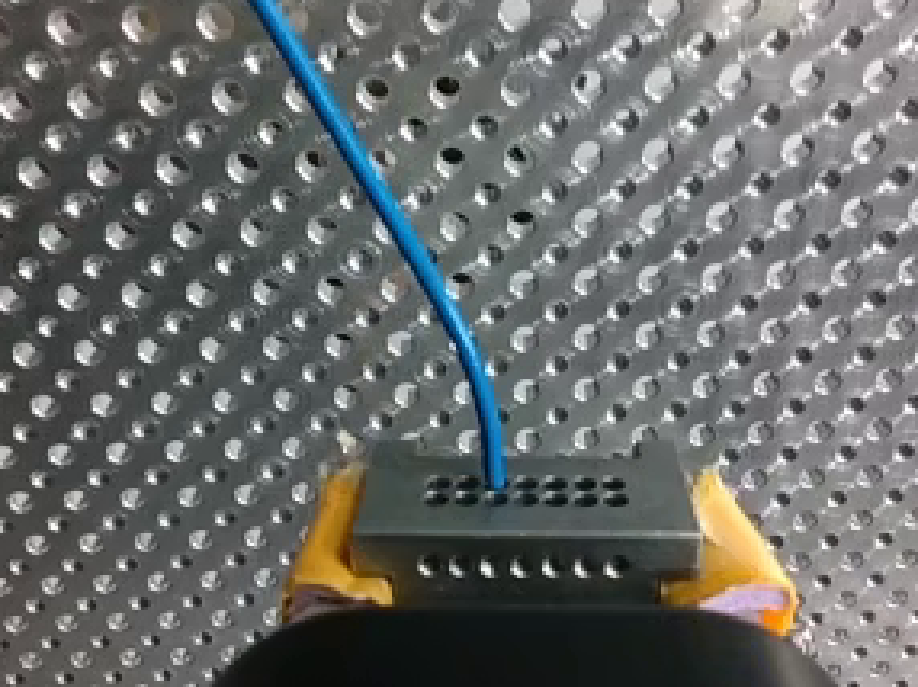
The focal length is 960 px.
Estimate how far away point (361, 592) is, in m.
0.11
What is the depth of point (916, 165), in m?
0.28
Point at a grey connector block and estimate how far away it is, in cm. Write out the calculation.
Location: (579, 537)
Edges: (357, 523), (694, 523)
Size in pixels = 694 - 357 = 337 px
Physical size ≈ 4.0 cm
Depth = focal length × physical size / size in pixels = 960 × 4.0 / 337 = 11.4 cm
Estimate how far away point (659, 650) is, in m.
0.08
